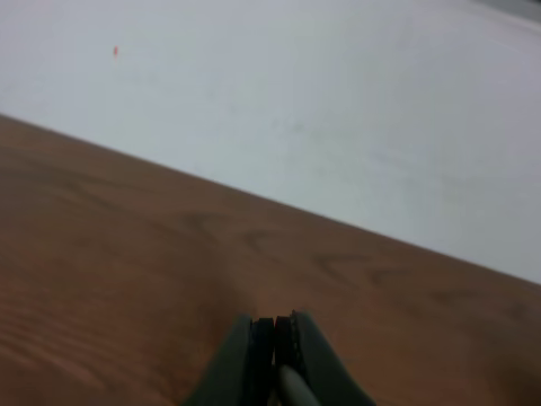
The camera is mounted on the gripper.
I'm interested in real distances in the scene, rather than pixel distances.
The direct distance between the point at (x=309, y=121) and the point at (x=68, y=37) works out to 14.1 in.
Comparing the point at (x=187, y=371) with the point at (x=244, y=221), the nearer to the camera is the point at (x=187, y=371).
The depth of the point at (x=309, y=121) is 20.8 in.
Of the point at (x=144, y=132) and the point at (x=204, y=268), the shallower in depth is the point at (x=204, y=268).
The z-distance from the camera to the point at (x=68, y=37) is 20.0 in.
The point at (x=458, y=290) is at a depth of 23.3 in.
